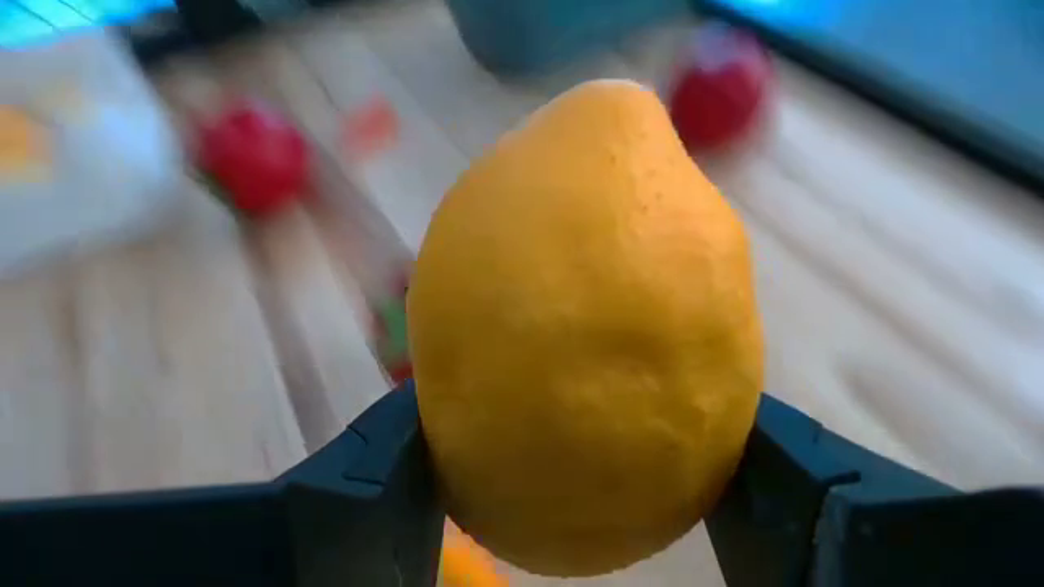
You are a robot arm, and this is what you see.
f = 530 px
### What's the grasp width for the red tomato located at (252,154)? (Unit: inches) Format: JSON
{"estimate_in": 2.2}

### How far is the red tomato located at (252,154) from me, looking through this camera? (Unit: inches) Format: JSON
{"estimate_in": 11.7}

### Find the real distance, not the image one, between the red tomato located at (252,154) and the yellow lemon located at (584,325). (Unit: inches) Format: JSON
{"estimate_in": 11.8}

